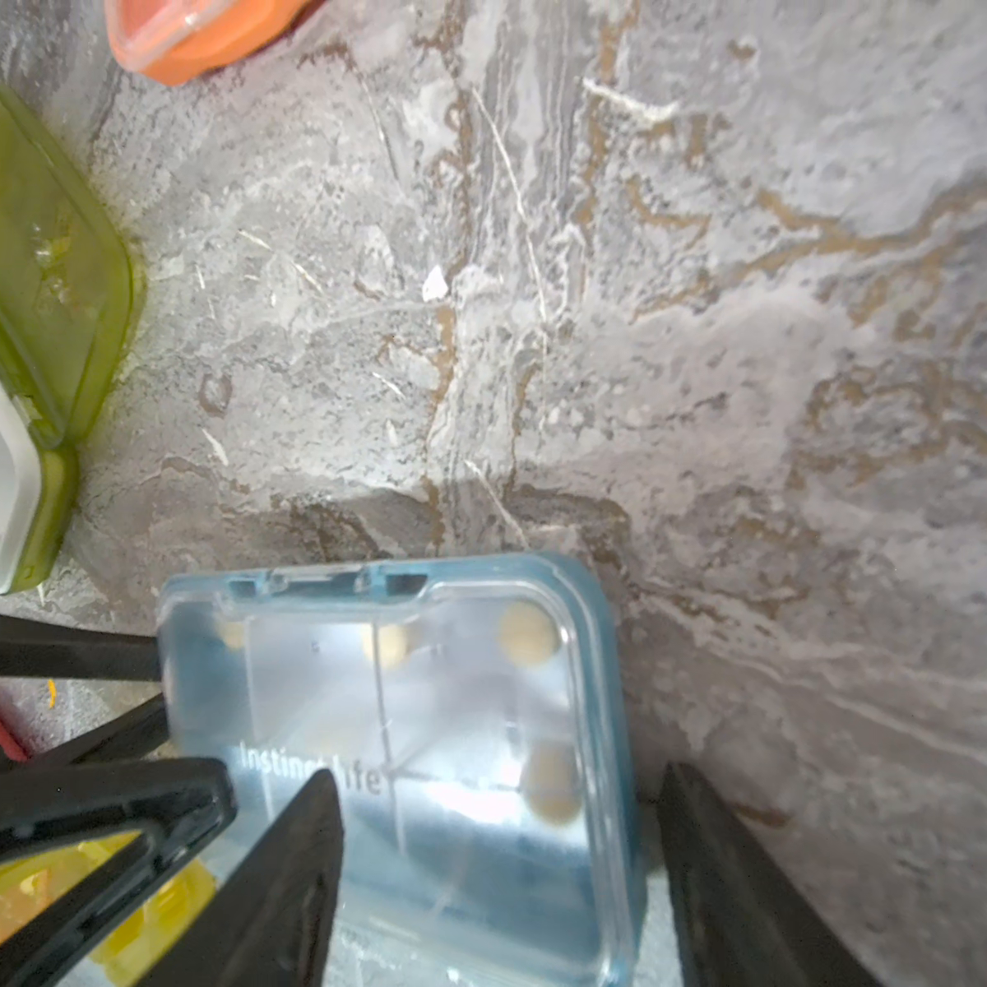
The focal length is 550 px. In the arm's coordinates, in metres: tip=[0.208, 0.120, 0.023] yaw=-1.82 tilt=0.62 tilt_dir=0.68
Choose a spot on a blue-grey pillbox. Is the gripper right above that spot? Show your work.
Blue-grey pillbox: at (399, 735)
Spot straight below the gripper: (512, 801)
Offset right in the image ≈ -0.020 m
Offset up in the image ≈ 0.007 m
Image right, in the arm's axes = (cos(yaw), sin(yaw)) = (cos(-1.82), sin(-1.82)) = (-0.247, -0.969)
Image up, in the arm's axes = (-sin(yaw), cos(yaw)) = (0.969, -0.247)
Move = offset right × image right + offset up × image up = -0.020 × (-0.247, -0.969) + 0.007 × (0.969, -0.247) = (0.012, 0.018) m
New position = tip + move = (0.208, 0.120) + (0.012, 0.018) = (0.220, 0.138) m
Length of the move = √(0.012² + 0.018²) = 0.022 m
Lined up (within 0.02 m)? 0.022 ≥ 0.02, so no
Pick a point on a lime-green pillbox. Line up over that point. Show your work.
Lime-green pillbox: at (33, 282)
Spot straight below the gripper: (512, 801)
Offset right in the image ≈ -0.187 m
Offset up in the image ≈ 0.102 m
Image right, in the arm's axes = (cos(yaw), sin(yaw)) = (cos(-1.82), sin(-1.82)) = (-0.247, -0.969)
Image up, in the arm's axes = (-sin(yaw), cos(yaw)) = (0.969, -0.247)
Move = offset right × image right + offset up × image up = -0.187 × (-0.247, -0.969) + 0.102 × (0.969, -0.247) = (0.145, 0.156) m
New position = tip + move = (0.208, 0.120) + (0.145, 0.156) = (0.353, 0.276) m
Length of the move = √(0.145² + 0.156²) = 0.213 m
Already lined up (within 0.02 m)? 0.213 ≥ 0.02, so no
